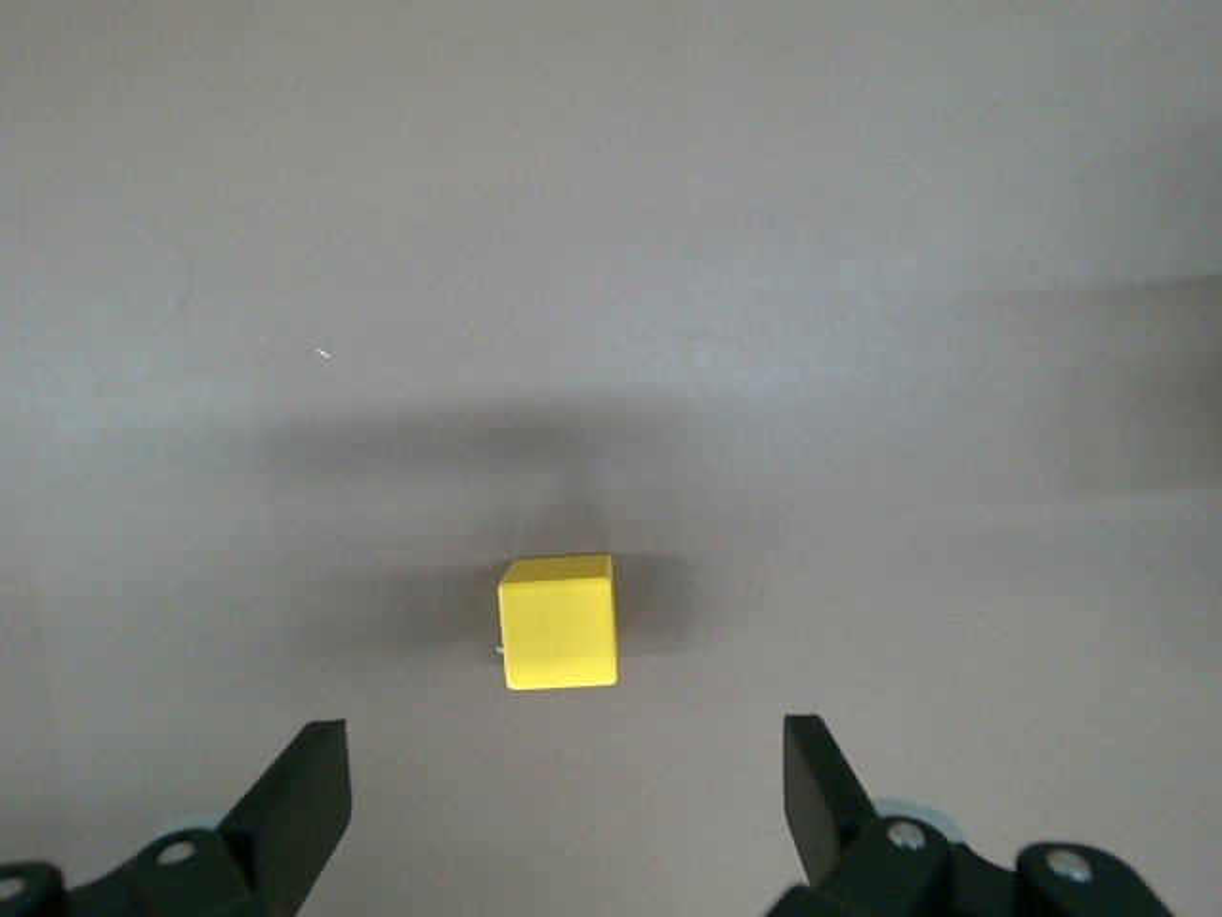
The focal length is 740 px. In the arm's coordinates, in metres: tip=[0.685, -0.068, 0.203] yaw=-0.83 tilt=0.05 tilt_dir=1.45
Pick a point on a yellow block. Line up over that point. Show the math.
Yellow block: pixel (558, 600)
Where the gripper would land: (600, 567)
Error right in the picture: about -0.018 m
Error up in the picture: about -0.012 m
Picture right, in the arm's axes = (cos(yaw), sin(yaw)) = (cos(-0.83), sin(-0.83)) = (0.675, -0.738)
Picture up, in the arm's axes = (-sin(yaw), cos(yaw)) = (0.738, 0.675)
Move = error right * picture right + error up * picture up = -0.018 * (0.675, -0.738) + (-0.012) * (0.738, 0.675) = (-0.021, 0.005) m
Target = tip + move = (0.685, -0.068) + (-0.021, 0.005) = (0.664, -0.063) m
Length of the move = sqrt((-0.021)^2 + 0.005^2) = 0.022 m
Lined up already (within 0.02 m)? 0.022 >= 0.02, so no
